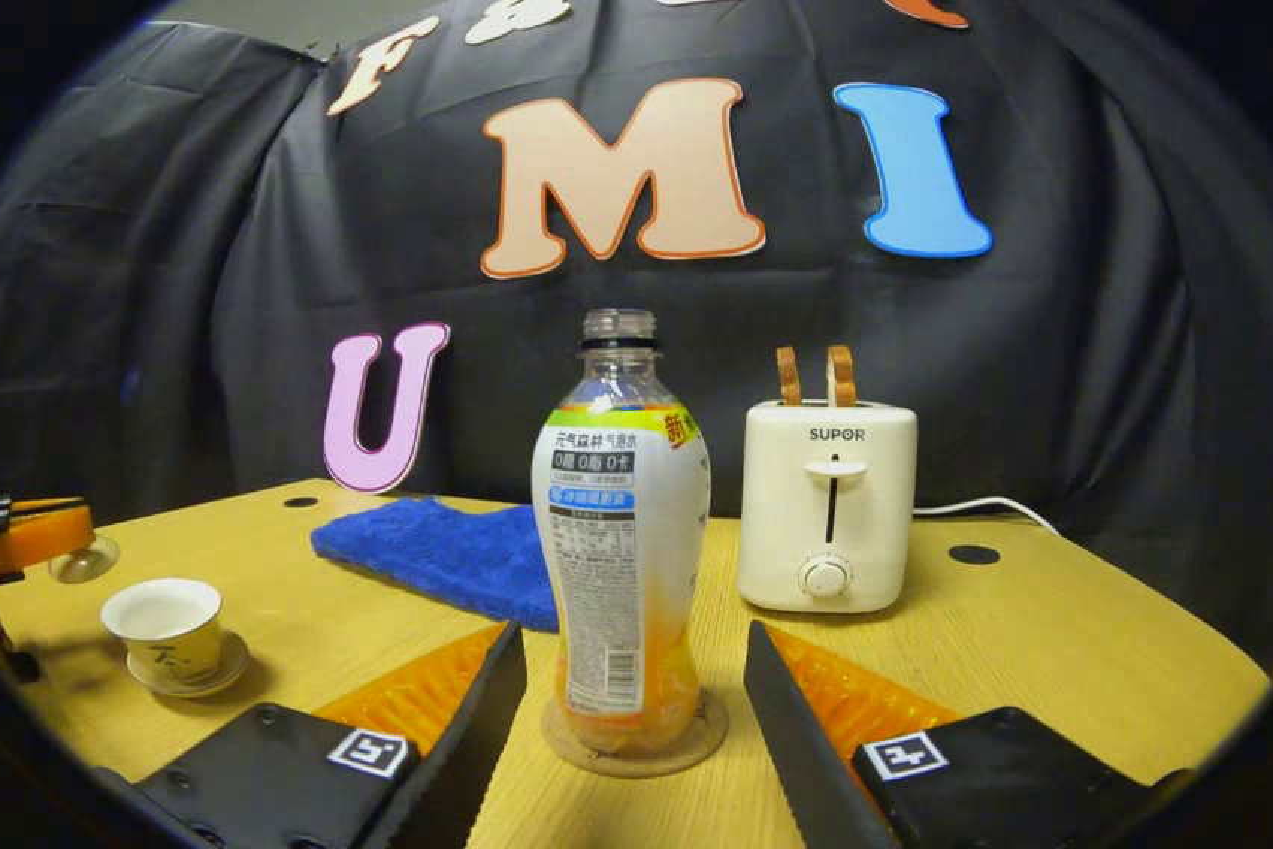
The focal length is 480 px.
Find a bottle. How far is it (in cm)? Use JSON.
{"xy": [622, 468], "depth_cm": 14.2}
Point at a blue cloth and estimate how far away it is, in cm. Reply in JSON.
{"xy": [456, 555], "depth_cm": 38.8}
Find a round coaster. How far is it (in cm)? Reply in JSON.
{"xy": [701, 737], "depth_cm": 18.9}
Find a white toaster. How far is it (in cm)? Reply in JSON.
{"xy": [828, 495], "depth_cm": 30.5}
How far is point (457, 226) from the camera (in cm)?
73.6
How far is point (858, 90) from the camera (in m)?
0.513
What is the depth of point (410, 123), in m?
0.753
